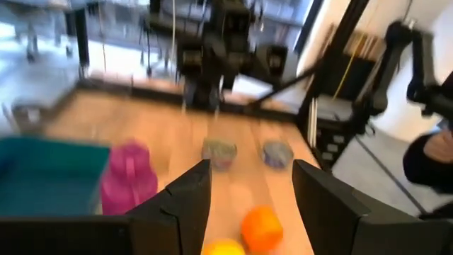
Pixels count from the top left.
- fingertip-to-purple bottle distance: 21.3 centimetres
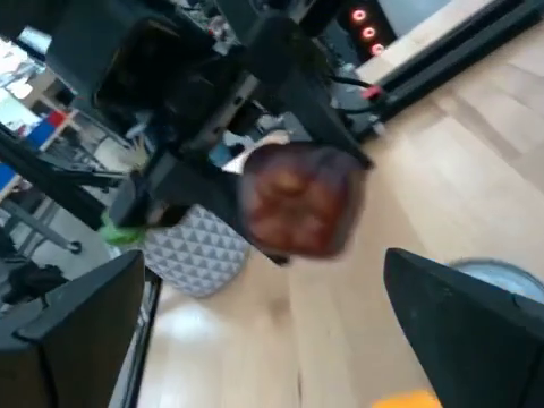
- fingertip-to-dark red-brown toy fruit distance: 5.8 centimetres
